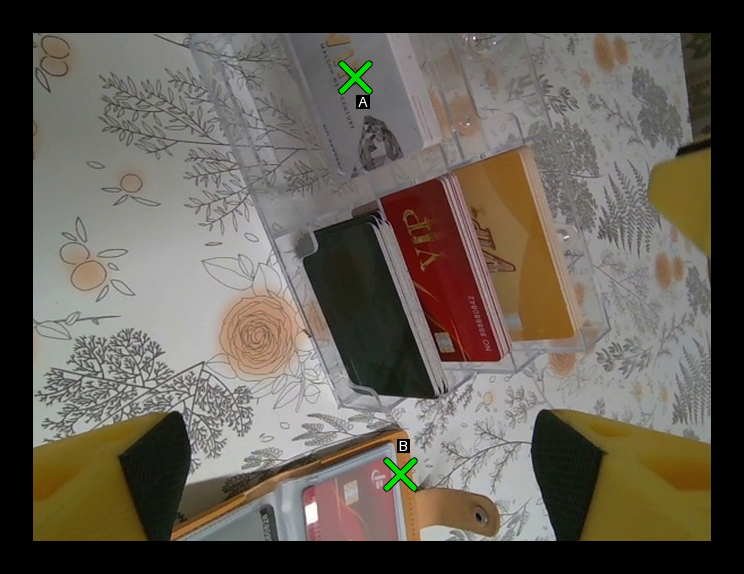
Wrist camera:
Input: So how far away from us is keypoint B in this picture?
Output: 24.6 centimetres
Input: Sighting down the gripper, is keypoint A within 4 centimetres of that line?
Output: no
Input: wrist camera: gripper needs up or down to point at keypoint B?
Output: down
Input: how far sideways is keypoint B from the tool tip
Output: 2.5 centimetres to the right
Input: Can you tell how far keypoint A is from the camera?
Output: 18.6 centimetres
